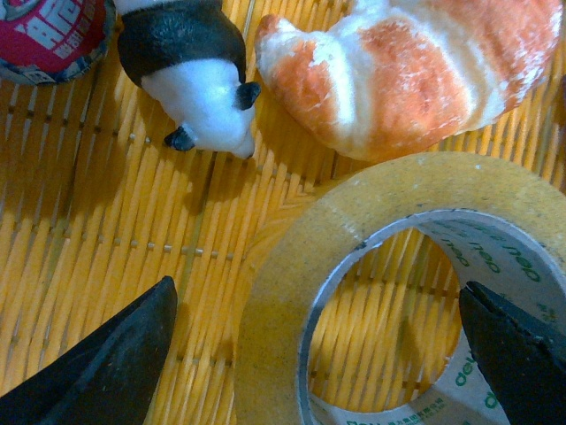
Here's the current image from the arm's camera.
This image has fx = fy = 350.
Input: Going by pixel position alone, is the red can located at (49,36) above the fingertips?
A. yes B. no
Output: A. yes
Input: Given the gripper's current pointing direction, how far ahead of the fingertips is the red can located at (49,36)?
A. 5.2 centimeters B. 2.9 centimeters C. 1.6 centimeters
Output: B. 2.9 centimeters
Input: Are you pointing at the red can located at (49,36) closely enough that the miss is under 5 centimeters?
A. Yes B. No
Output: B. No
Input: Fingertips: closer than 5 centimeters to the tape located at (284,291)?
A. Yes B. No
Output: A. Yes
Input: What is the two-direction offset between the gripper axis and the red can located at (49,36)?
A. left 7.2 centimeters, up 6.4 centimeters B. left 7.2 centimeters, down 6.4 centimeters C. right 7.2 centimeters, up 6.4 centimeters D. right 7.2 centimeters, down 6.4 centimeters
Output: A. left 7.2 centimeters, up 6.4 centimeters
